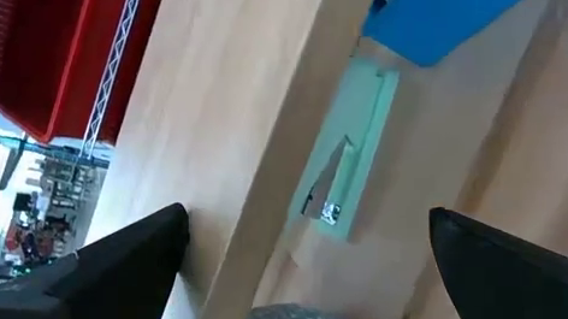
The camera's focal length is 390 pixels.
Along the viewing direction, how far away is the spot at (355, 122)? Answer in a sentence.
It's roughly 25.4 cm from the lens.
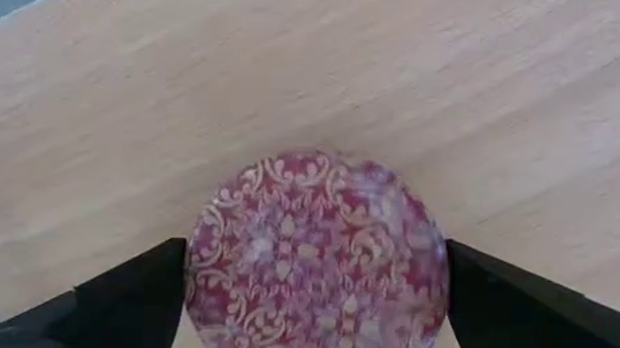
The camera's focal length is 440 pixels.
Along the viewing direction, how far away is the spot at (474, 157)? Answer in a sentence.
It's roughly 12.8 cm from the lens.
